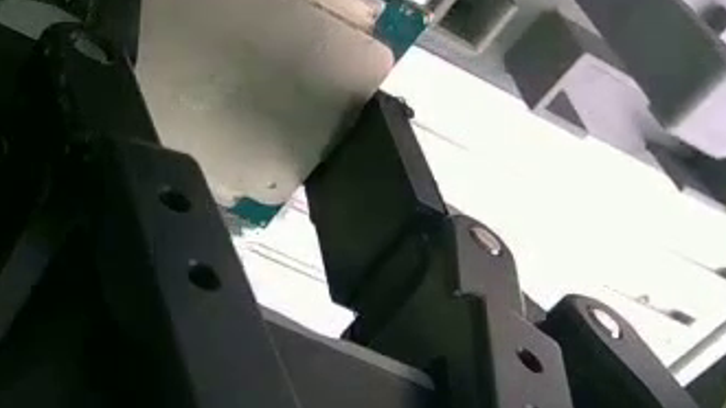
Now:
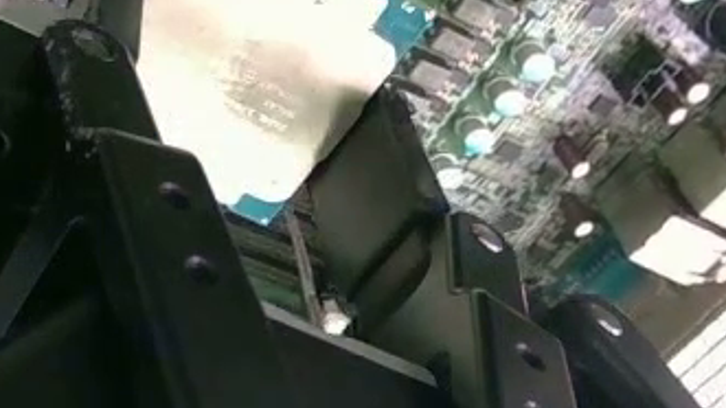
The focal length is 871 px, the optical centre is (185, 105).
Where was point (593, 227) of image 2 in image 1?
out of view
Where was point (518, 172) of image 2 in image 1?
out of view
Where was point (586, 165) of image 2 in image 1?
out of view
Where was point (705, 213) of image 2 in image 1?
out of view
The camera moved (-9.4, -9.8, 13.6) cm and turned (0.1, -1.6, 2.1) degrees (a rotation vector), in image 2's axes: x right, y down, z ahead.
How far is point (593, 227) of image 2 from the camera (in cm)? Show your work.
Match in image 1: out of view, so can't triangulate
Depth ≈ 25.9 cm
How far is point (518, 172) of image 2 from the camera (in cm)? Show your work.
Match in image 1: out of view, so can't triangulate
Depth ≈ 25.4 cm
